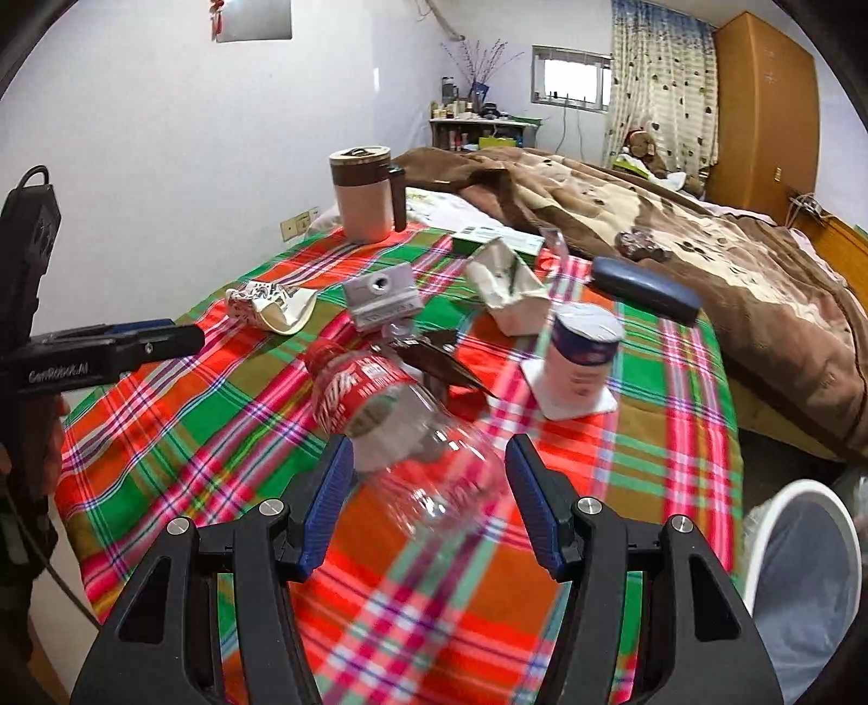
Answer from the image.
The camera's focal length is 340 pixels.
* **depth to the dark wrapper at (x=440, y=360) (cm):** 20.2
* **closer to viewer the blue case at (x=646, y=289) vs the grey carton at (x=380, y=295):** grey carton
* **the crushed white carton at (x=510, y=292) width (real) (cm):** 5.0
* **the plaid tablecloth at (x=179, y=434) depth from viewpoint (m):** 0.202
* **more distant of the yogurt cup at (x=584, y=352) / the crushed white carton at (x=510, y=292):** crushed white carton
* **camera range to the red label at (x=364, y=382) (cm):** 16.4
